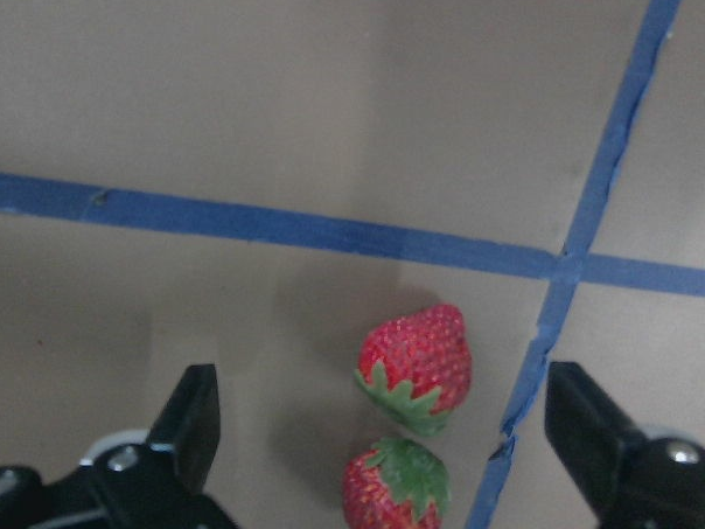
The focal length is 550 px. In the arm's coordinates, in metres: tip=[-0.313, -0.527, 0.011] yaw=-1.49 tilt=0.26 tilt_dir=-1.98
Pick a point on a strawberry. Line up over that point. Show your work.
Strawberry: pixel (413, 371)
Where the gripper would land: (380, 379)
Error right in the picture ≈ 0.005 m
Error up in the picture ≈ 0.013 m
Picture right, in the arm's axes = (cos(yaw), sin(yaw)) = (cos(-1.49), sin(-1.49)) = (0.081, -0.997)
Picture up, in the arm's axes = (-sin(yaw), cos(yaw)) = (0.997, 0.081)
Move = error right × picture right + error up × picture up = 0.005 × (0.081, -0.997) + 0.013 × (0.997, 0.081) = (0.013, -0.004) m
Goal = tip + move = (-0.313, -0.527) + (0.013, -0.004) = (-0.300, -0.531) m
Length of the move = √(0.013² + (-0.004)²) = 0.014 m
Lined up before the move (within 0.02 m)? 0.014 < 0.02, so yes
